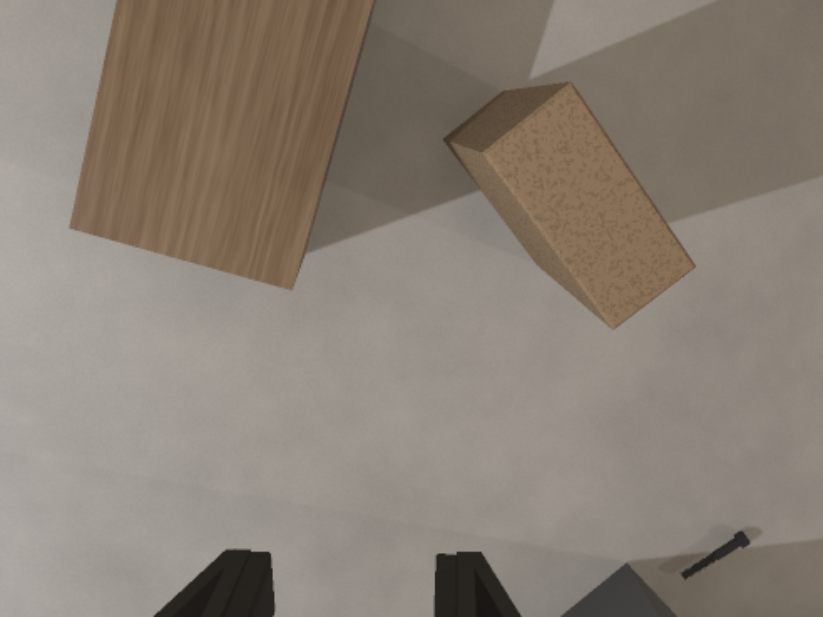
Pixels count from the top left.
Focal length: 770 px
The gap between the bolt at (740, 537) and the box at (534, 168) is 141 mm.
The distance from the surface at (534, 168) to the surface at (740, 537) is 204 mm.
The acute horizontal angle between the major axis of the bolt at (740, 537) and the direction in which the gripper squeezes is 34°.
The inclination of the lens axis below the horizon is 75°.
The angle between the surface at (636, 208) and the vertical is 90°.
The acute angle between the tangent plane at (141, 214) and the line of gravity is 90°.
